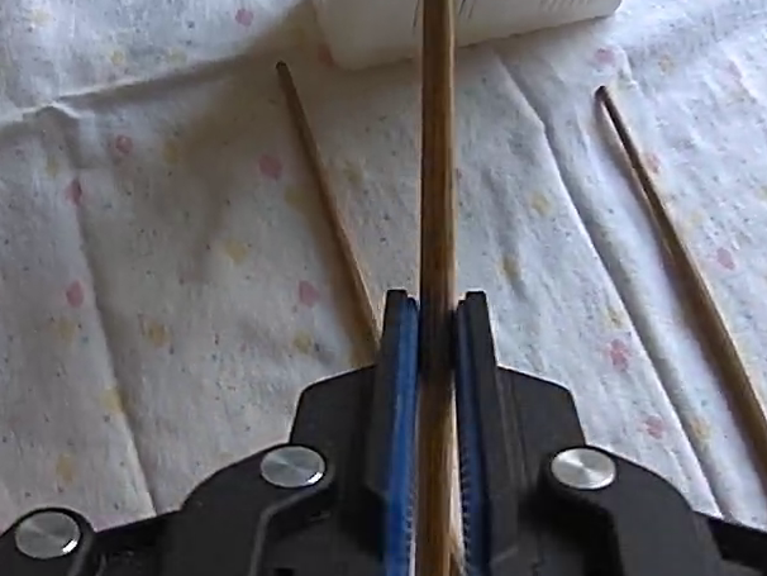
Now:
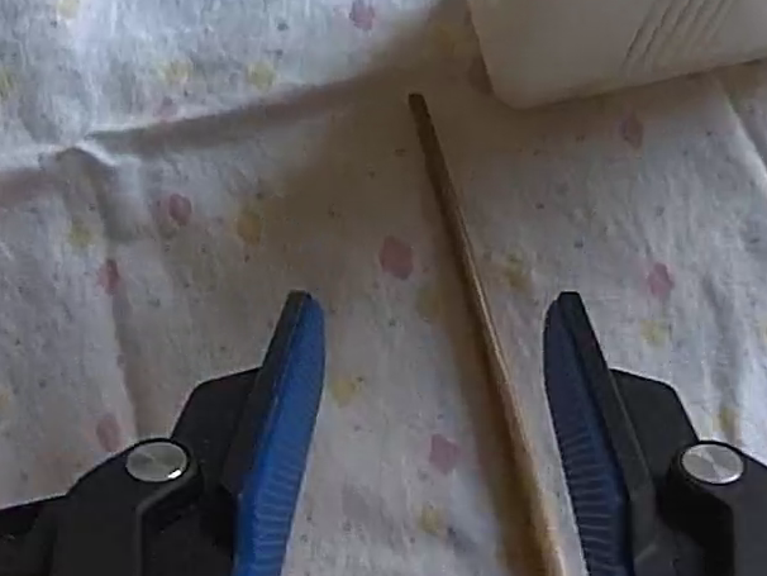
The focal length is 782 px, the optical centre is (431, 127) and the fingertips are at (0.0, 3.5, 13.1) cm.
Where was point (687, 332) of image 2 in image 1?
[474, 207]
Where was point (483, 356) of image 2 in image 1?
[332, 228]
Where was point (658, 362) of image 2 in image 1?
[455, 229]
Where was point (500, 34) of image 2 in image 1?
[332, 26]
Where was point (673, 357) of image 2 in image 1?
[465, 224]
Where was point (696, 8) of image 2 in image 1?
[458, 3]
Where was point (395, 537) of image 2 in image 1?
[278, 355]
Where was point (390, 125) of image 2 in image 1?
[264, 84]
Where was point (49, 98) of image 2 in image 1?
[28, 78]
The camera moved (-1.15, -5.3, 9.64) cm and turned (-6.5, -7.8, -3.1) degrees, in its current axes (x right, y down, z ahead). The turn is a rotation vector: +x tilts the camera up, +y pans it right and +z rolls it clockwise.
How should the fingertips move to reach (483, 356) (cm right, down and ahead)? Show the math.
Same point in image 1: (332, 228)
Lens distortion: small
Corrected for the turn = (332, 228) rotated by (6.5, 7.8, 3.1) degrees = (437, 136)
Disparity in y = 136 - 356 = -220 px
Pixels from centre = 136 - 127 = 9 px
Depth = (focal length * move down - pixels from centre * move ahead) / disparity = (782 * (-5.3) - 9 * 9.64) / (-220) = (-4144.6 - 86.76) / (-220) = -4231.36 / (-220) = 19.2 cm
Right of the camera ≈ 1.3 cm
Down from the camera ≈ 5.8 cm
From the fingertips = (right, down, depth) - fingertips = (1.3, 5.8, 19.2) - (0.0, 3.5, 13.1) = (1.3, 2.3, 6.1) cm
Between the fingers? no
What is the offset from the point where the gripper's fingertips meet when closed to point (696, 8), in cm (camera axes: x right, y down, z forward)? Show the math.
Same point in image 1: (458, 3)
Lens distortion: too large to triangulate
Depth ≈ 16.6 cm
Right of the camera ≈ 5.9 cm
Down from the camera ≈ -2.7 cm
From the fingertips = (right, down, depth) - fingertips = (5.9, -2.7, 16.6) - (0.0, 3.5, 13.1) = (5.9, -6.2, 3.5) cm
Between the fingers? no
